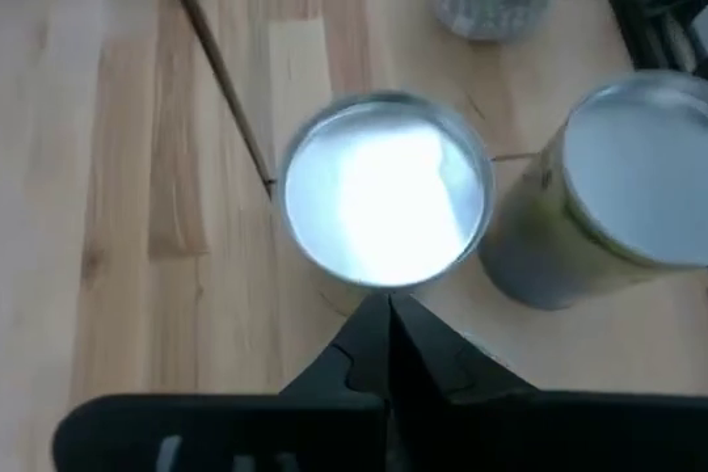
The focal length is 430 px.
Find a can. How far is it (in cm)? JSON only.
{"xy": [628, 209], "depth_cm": 12.7}
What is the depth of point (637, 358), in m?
0.241
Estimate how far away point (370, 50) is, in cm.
31.7
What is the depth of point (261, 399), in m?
0.036
